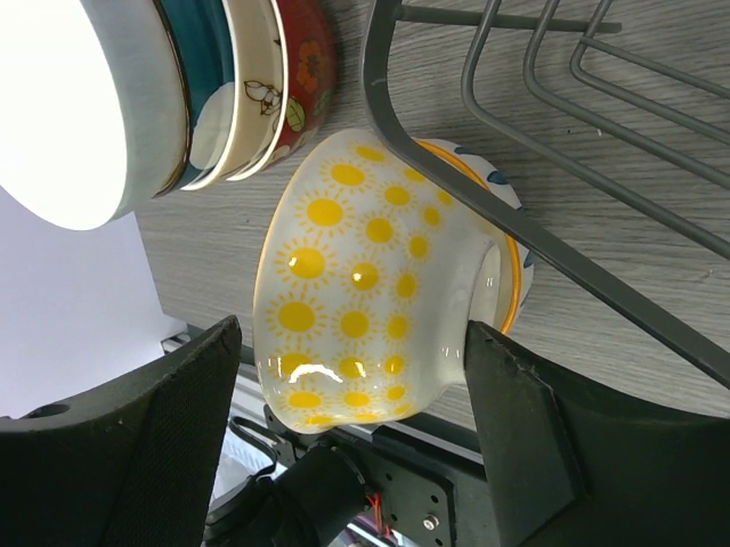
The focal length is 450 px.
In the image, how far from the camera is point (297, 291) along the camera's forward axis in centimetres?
12.0

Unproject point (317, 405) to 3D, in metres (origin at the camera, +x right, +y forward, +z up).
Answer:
(-0.014, 0.127, -0.037)

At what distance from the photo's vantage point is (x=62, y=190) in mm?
178

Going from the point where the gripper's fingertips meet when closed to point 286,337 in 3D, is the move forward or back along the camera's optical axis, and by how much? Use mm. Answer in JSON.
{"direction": "back", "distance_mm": 29}

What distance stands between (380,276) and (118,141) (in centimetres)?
10.2

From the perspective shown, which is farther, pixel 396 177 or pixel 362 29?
pixel 362 29

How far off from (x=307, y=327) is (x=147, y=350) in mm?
502

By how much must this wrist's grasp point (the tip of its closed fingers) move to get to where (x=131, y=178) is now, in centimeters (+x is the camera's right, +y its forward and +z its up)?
(-8.1, 1.1, 5.3)

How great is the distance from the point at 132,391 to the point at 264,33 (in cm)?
15.9

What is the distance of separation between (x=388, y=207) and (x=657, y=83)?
12.1cm

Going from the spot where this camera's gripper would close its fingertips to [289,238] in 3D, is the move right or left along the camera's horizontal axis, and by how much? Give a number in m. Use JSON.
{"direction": "left", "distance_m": 0.018}

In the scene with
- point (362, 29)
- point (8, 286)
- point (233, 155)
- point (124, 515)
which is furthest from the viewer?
point (8, 286)

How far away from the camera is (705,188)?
0.165m

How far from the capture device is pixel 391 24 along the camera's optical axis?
4.22 inches

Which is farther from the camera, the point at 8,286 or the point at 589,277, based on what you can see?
the point at 8,286

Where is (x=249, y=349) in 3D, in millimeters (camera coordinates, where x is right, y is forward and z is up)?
(-112, 431, -71)

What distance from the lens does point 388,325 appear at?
0.400 feet

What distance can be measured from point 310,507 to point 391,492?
0.065 meters

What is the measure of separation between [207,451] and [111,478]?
46 mm

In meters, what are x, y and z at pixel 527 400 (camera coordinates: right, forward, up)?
(0.035, 0.096, -0.027)

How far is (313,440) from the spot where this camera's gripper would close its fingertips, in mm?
275

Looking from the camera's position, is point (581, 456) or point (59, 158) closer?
point (581, 456)

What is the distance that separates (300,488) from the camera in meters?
0.325

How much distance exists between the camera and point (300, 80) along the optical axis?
205 millimetres

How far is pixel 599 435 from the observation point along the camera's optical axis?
0.068 m

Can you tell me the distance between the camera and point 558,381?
9.4cm

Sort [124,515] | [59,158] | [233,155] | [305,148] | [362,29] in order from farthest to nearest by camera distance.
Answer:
1. [305,148]
2. [362,29]
3. [233,155]
4. [59,158]
5. [124,515]
